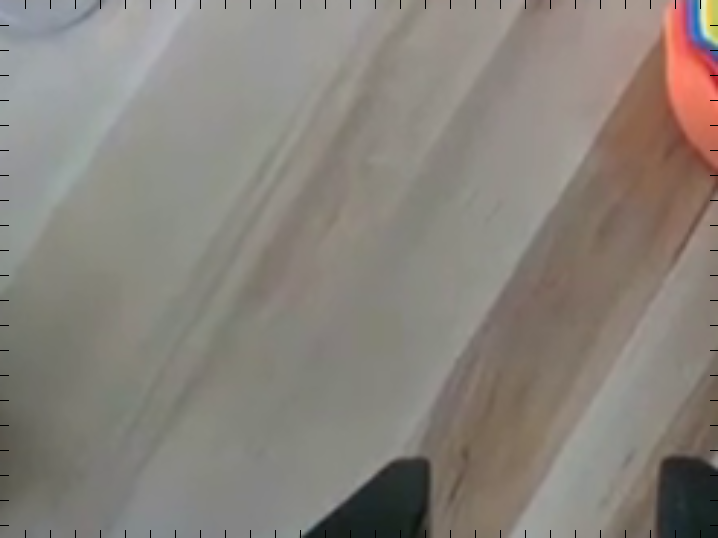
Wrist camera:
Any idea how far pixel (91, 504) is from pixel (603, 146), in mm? 202 mm
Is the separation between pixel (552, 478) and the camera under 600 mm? Yes
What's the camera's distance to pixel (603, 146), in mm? 345 mm
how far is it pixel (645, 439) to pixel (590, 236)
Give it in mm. 69 mm
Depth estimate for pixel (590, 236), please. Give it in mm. 341 mm
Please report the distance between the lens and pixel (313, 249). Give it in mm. 344 mm
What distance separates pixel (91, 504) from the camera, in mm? 336 mm
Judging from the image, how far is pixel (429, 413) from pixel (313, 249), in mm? 65 mm
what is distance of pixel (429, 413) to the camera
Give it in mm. 336 mm
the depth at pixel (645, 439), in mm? 332 mm
